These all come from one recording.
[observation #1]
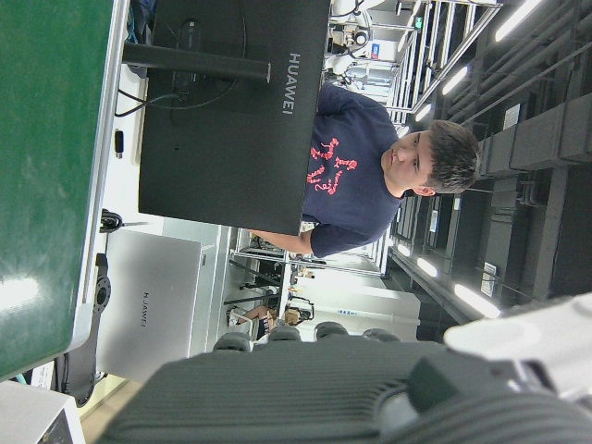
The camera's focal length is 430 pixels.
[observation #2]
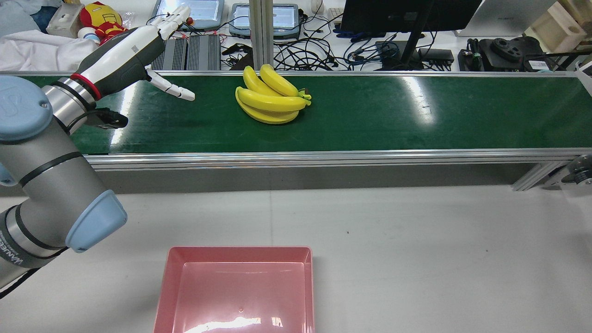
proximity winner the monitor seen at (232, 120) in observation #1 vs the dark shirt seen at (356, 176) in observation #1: The monitor.
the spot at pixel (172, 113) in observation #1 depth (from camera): 30.3 inches.
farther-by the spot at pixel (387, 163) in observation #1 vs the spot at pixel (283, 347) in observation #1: 36.6 inches.
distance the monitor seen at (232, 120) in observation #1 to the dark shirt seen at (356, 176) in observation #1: 16.0 inches.
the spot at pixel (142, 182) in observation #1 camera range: 31.0 inches.
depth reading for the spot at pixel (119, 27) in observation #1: 12.8 inches.
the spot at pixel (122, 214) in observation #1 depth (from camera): 33.8 inches.
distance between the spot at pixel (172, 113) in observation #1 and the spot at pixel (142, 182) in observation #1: 5.4 inches.
